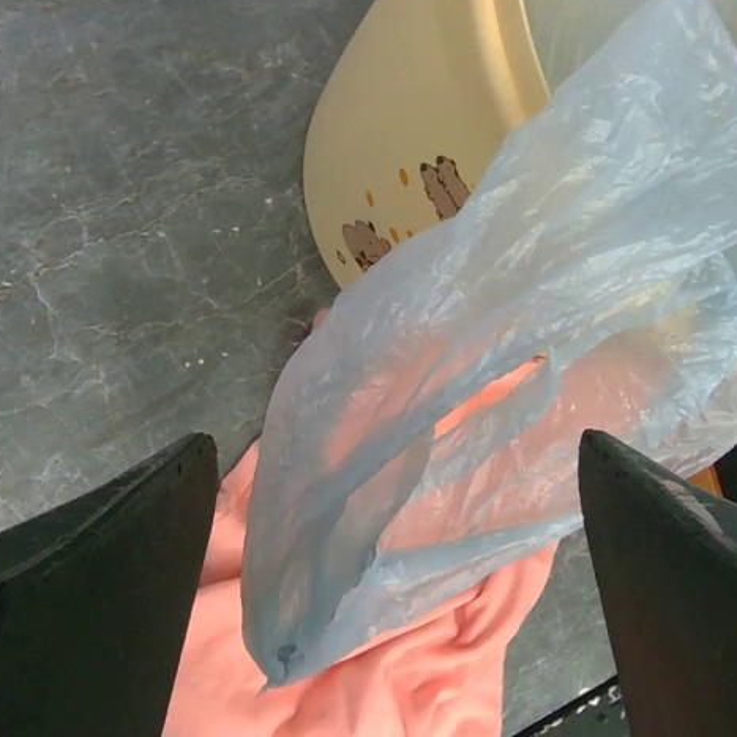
Operator: To put the pink cloth at column 419, row 685 at the bag at column 669, row 267, which way in the frame must it move? Choose up or down.
a) down
b) up
Robot: b)
Operator: On the image's horizontal axis, does the pink cloth at column 419, row 685 fall left or right of the bag at column 669, row 267?
a) left
b) right
Robot: a)
Operator: To get to the pink cloth at column 419, row 685, which way along the depth axis does the bag at column 669, row 267 move, closer to the camera or farther from it?
a) closer
b) farther
Robot: b)
